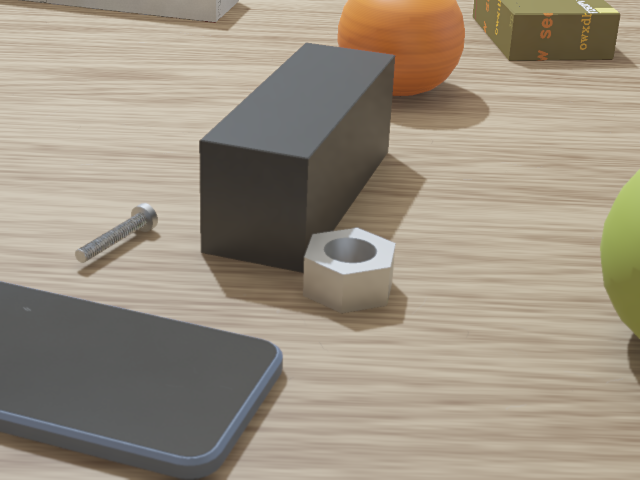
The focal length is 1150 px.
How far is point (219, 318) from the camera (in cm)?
42.1
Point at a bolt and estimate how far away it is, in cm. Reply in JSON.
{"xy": [121, 231], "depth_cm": 46.2}
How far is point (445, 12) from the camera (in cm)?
59.3
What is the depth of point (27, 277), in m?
0.441
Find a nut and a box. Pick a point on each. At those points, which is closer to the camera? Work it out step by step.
Nut: pixel (348, 279), depth ≈ 42.0 cm
Box: pixel (550, 28), depth ≈ 67.6 cm
Comparison: 42.0 < 67.6
Closer: nut
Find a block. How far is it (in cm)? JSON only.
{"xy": [294, 155], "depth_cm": 43.0}
